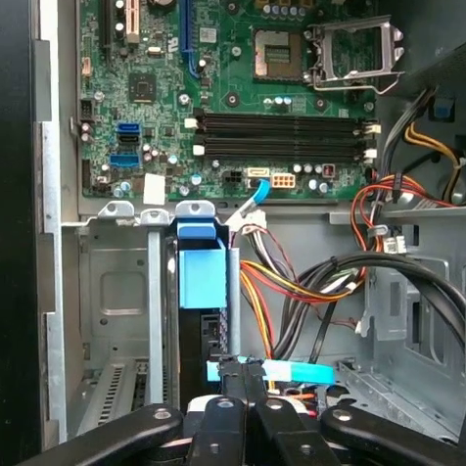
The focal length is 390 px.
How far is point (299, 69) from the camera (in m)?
0.324
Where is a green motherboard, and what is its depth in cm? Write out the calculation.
Position in the image: (197, 99)
Edges: (80, 98), (373, 98)
Span in the image = 373 − 80 = 293 px
True span ≈ 24.4 cm
Distance from the camera = focal length × true span / span in the image = 390 × 24.4 / 293 = 32.5 cm
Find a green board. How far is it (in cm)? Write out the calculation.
Position in the image: (222, 39)
Edges: (81, 98), (373, 98)
Span in the image = 373 − 81 = 292 px
True span ≈ 24.3 cm
Distance from the camera = focal length × true span / span in the image = 390 × 24.3 / 292 = 32.5 cm
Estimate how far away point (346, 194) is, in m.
0.335
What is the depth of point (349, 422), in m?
0.100
